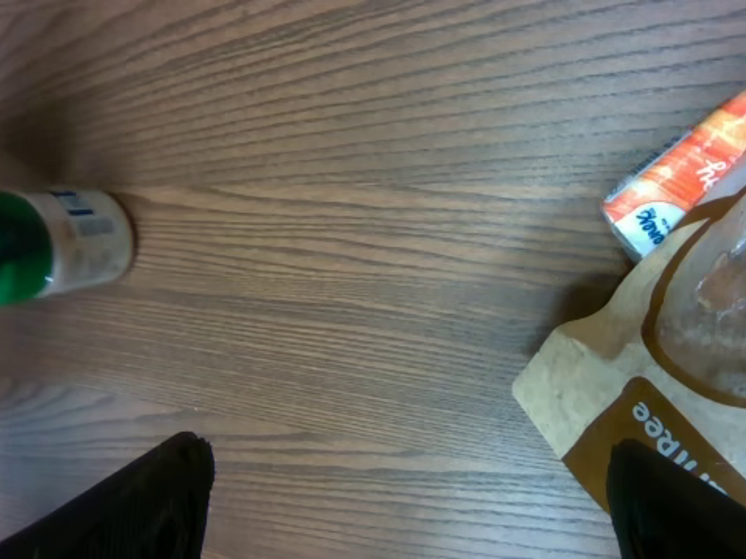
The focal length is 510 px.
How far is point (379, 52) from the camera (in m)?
0.274
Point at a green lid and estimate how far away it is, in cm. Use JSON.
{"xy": [11, 284], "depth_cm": 27.5}
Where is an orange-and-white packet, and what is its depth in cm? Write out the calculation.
Location: (658, 194)
Opposite edges: (670, 149), (709, 188)
Size in the image = sqrt((709 - 670)^2 + (188 - 149)^2) = 55 px
Real size ≈ 2.4 cm
Distance from the camera = focal length * real size / size in the image = 510 * 2.4 / 55 = 22.3 cm
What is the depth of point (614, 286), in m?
0.257
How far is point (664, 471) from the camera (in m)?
0.077
